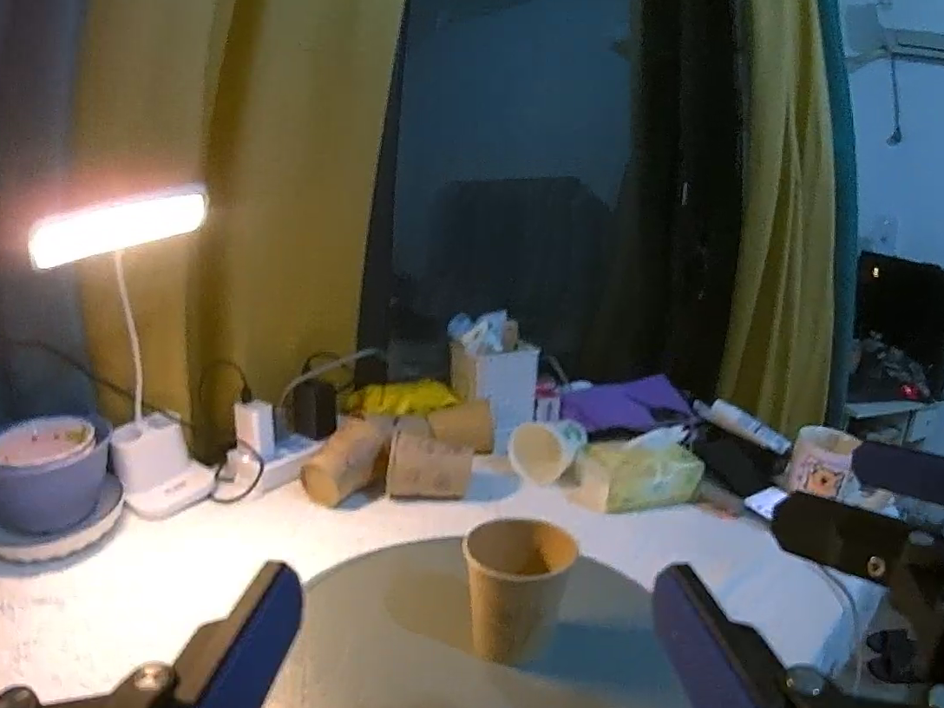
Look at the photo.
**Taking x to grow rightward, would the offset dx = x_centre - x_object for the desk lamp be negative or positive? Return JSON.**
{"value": "positive"}

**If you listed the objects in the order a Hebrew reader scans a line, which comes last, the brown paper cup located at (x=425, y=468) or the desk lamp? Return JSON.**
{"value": "the desk lamp"}

